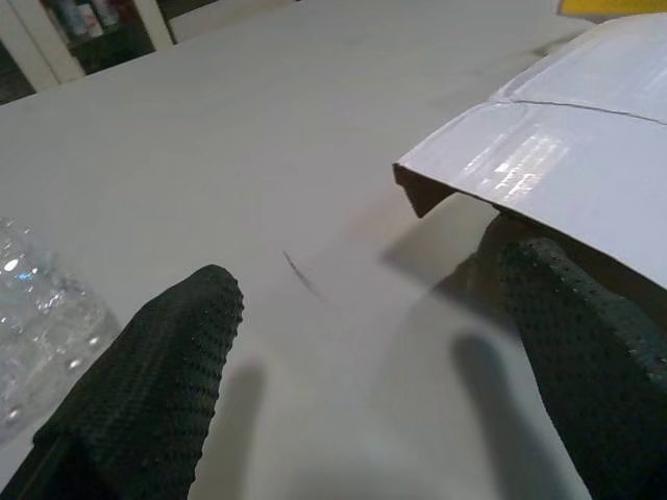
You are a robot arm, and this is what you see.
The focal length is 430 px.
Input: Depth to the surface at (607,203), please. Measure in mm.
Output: 103
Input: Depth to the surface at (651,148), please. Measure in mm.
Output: 114
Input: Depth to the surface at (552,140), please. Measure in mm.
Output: 125
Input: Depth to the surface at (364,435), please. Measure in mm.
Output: 116
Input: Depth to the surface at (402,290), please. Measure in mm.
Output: 154
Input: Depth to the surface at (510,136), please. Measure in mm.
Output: 130
